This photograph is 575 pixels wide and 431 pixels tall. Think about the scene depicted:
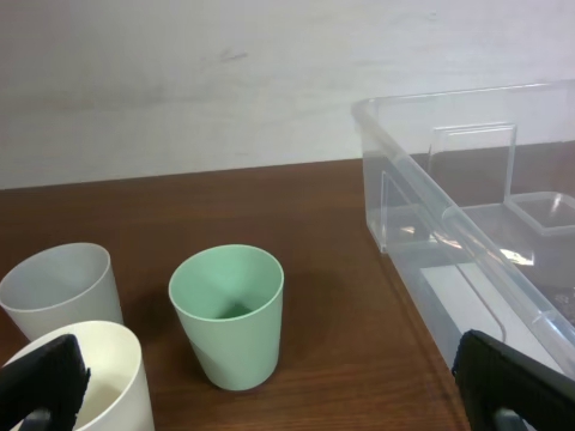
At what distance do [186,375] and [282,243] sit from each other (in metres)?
0.185

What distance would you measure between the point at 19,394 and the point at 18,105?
63.5cm

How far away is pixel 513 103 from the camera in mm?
414

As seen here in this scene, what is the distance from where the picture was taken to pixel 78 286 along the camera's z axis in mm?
319

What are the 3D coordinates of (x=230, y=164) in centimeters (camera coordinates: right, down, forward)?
(-9.2, -8.2, 62.4)

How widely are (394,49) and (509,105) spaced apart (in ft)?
0.667

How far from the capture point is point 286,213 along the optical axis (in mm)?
497

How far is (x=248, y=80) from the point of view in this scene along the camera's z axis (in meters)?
0.565

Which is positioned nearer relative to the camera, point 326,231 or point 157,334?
point 157,334

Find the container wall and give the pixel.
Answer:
(489, 241)

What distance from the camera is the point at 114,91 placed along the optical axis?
560mm

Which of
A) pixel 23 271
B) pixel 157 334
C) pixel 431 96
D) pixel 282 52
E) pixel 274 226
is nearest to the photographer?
pixel 23 271

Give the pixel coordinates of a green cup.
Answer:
[228,313]

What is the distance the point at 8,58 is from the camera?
0.530m

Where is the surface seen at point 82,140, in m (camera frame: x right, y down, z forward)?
(-0.319, -0.116, 0.591)

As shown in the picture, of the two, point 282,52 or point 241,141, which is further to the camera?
point 241,141

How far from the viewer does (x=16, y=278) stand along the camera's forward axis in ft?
0.916

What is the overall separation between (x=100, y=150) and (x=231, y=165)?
0.681 feet

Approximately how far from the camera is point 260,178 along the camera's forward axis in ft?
1.944
